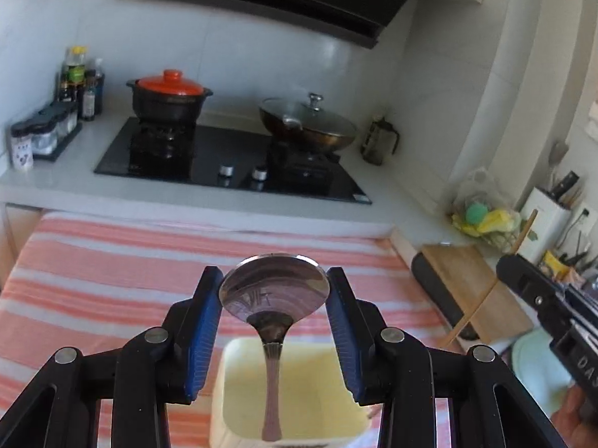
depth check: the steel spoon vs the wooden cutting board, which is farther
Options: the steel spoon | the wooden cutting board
the wooden cutting board
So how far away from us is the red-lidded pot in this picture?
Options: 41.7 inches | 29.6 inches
29.6 inches
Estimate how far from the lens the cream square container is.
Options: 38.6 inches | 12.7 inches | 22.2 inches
12.7 inches
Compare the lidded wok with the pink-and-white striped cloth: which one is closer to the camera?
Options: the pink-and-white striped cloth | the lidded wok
the pink-and-white striped cloth
